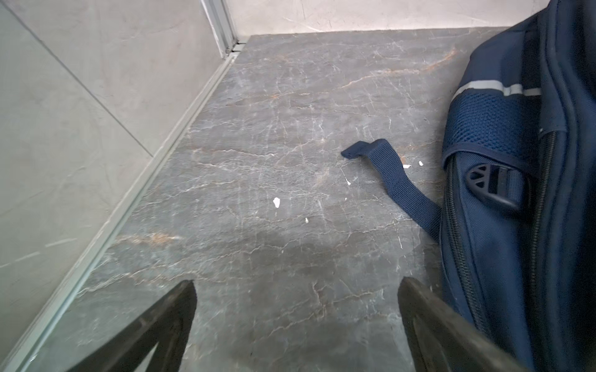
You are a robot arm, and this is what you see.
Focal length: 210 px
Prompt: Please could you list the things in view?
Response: Blue bag with strap and buckle, grey marbled surface, pale wall panels, small white specks, gripper fingers

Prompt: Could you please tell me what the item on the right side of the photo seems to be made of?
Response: It seems to be made of dark blue woven fabric, with some mesh and a plastic buckle.

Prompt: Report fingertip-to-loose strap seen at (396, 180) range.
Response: 0.142m

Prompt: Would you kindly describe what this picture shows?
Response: A dark blue fabric bag with a strap trailing from it sits on a grey marble-patterned surface beside pale walls, with two dark gripper fingers at the bottom edge.

